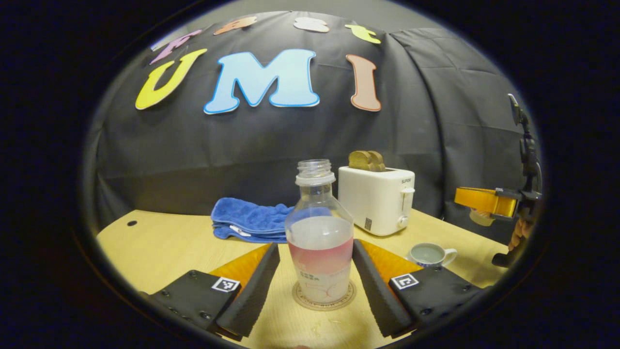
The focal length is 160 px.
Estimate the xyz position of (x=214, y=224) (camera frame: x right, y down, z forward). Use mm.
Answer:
(-259, 142, 341)

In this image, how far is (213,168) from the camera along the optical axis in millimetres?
404

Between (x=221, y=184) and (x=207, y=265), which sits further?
(x=221, y=184)

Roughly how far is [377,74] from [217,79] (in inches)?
22.33

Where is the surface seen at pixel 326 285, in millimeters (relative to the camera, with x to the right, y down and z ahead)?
(15, 117, 113)

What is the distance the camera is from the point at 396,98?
0.421m

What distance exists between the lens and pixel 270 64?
1.230ft

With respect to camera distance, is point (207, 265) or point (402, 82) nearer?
point (207, 265)

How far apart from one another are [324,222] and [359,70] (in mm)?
606

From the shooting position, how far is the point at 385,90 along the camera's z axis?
16.55 inches

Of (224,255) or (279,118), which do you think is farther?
(279,118)

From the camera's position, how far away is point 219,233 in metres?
0.315

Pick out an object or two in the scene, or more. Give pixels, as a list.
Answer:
- round coaster (324, 306)
- open teapot (427, 255)

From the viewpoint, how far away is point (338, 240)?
0.108 metres

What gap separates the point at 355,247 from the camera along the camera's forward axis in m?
0.131

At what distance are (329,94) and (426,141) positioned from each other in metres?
0.418

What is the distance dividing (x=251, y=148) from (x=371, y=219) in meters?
0.380

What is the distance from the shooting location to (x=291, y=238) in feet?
0.376
